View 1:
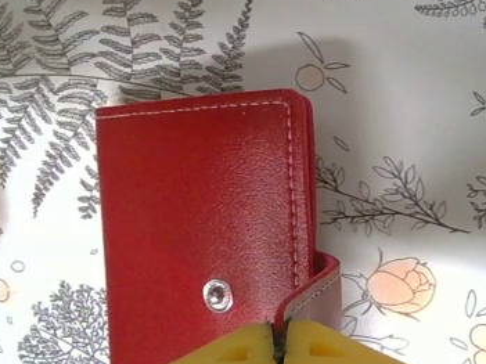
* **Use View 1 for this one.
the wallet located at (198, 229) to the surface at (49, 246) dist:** 0.082 metres
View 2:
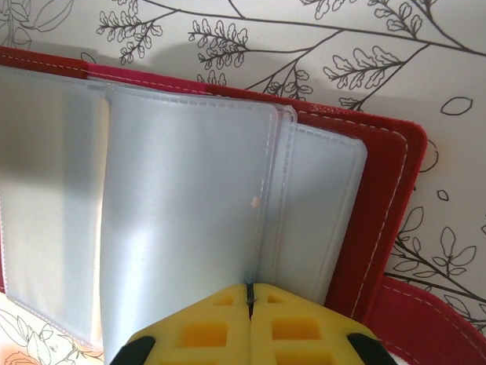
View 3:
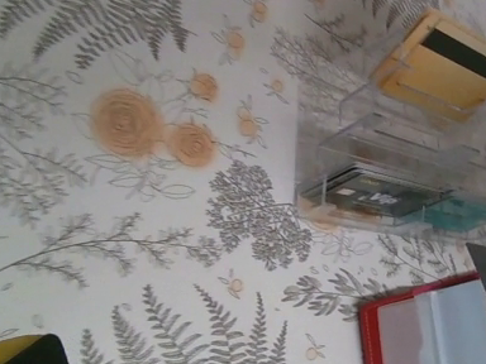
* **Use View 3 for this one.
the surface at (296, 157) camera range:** 0.347 metres
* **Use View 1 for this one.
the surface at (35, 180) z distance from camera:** 0.201 metres
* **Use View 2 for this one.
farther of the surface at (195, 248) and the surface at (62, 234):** The surface at (62, 234)
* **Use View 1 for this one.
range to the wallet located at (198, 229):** 0.145 metres
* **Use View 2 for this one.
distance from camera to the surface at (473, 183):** 0.073 metres
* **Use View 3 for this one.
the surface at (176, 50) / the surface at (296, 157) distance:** 0.108 metres
